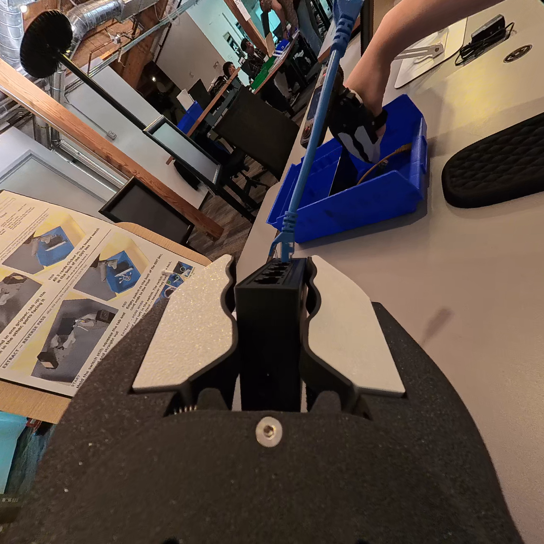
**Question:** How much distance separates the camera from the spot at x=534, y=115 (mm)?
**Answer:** 333

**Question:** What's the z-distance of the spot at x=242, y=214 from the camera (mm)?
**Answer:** 2171

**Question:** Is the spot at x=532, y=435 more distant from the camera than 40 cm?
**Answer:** No.

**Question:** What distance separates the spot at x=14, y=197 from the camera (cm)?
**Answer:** 44.9

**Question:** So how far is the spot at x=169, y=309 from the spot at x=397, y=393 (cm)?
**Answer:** 7.9

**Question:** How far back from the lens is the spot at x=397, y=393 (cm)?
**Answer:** 6.1

